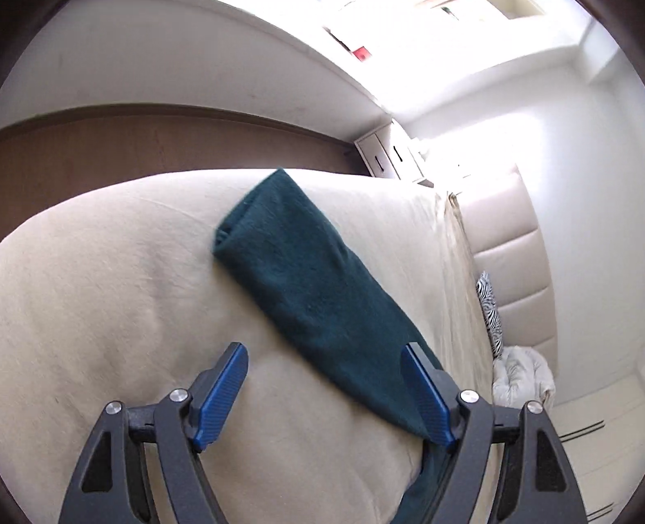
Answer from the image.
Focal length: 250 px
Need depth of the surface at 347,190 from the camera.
About 0.265 m

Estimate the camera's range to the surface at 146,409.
About 0.057 m

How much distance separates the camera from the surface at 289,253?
About 0.156 m

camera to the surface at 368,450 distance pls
About 0.154 m

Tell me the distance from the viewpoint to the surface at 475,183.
About 1.553 m

